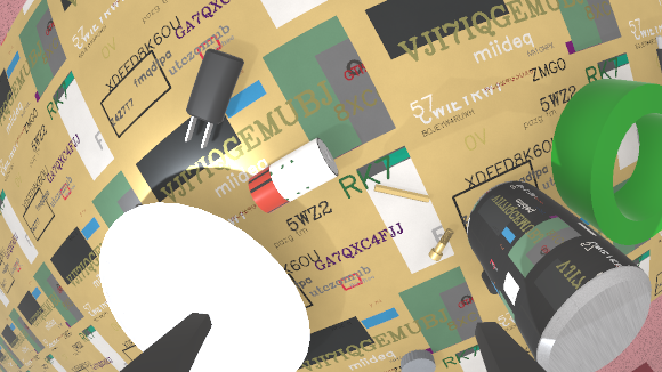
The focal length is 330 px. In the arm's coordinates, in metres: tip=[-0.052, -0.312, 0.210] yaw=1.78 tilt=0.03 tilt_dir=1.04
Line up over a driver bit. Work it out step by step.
Driver bit: pixel (402, 193)
Going straight down, the gripper lands at: (348, 215)
Error right in the image ≈ 0.035 m
Error up in the image ≈ 0.018 m
Image right, in the arm's axes = (cos(yaw), sin(yaw)) = (cos(1.78), sin(1.78)) = (-0.208, 0.978)
Image up, in the arm's axes = (-sin(yaw), cos(yaw)) = (-0.978, -0.208)
Move = error right × image right + error up × image up = 0.035 × (-0.208, 0.978) + 0.018 × (-0.978, -0.208) = (-0.025, 0.030) m
Goal = tip + move = (-0.052, -0.312) + (-0.025, 0.030) = (-0.077, -0.282) m
Distance to move = √((-0.025)² + 0.030²) = 0.039 m
Already lined up (within 0.02 m)? 0.039 ≥ 0.02, so no
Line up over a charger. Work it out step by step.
Charger: pixel (212, 90)
Going straight down, the gripper lands at: (348, 215)
Error right in the image ≈ -0.081 m
Error up in the image ≈ 0.088 m
Image right, in the arm's axes = (cos(yaw), sin(yaw)) = (cos(1.78), sin(1.78)) = (-0.208, 0.978)
Image up, in the arm's axes = (-sin(yaw), cos(yaw)) = (-0.978, -0.208)
Move = error right × image right + error up × image up = -0.081 × (-0.208, 0.978) + 0.088 × (-0.978, -0.208) = (-0.069, -0.098) m
Goal = tip + move = (-0.052, -0.312) + (-0.069, -0.098) = (-0.121, -0.410) m
Distance to move = √((-0.069)² + (-0.098)²) = 0.120 m
Already lined up (within 0.02 m)? 0.120 ≥ 0.02, so no
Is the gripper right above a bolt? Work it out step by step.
Bolt: pixel (441, 245)
Going straight down, the gripper lands at: (348, 215)
Error right in the image ≈ 0.064 m
Error up in the image ≈ -0.019 m
Image right, in the arm's axes = (cos(yaw), sin(yaw)) = (cos(1.78), sin(1.78)) = (-0.208, 0.978)
Image up, in the arm's axes = (-sin(yaw), cos(yaw)) = (-0.978, -0.208)
Move = error right × image right + error up × image up = 0.064 × (-0.208, 0.978) + (-0.019) × (-0.978, -0.208) = (0.005, 0.067) m
Goal = tip + move = (-0.052, -0.312) + (0.005, 0.067) = (-0.047, -0.245) m
Distance to move = √(0.005² + 0.067²) = 0.067 m
Lined up (within 0.02 m)? 0.067 ≥ 0.02, so no
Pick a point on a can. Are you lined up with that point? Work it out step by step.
Can: pixel (558, 280)
Going straight down, the gripper lands at: (348, 215)
Error right in the image ≈ 0.090 m
Error up in the image ≈ 0.018 m (as if seen from straight overhead; perspective puts the point's pixel below the landing spot)
Image right, in the arm's axes = (cos(yaw), sin(yaw)) = (cos(1.78), sin(1.78)) = (-0.208, 0.978)
Image up, in the arm's axes = (-sin(yaw), cos(yaw)) = (-0.978, -0.208)
Move = error right × image right + error up × image up = 0.090 × (-0.208, 0.978) + 0.018 × (-0.978, -0.208) = (-0.036, 0.084) m
Goal = tip + move = (-0.052, -0.312) + (-0.036, 0.084) = (-0.088, -0.228) m
Distance to move = √((-0.036)² + 0.084²) = 0.091 m
Lined up (within 0.02 m)? 0.091 ≥ 0.02, so no
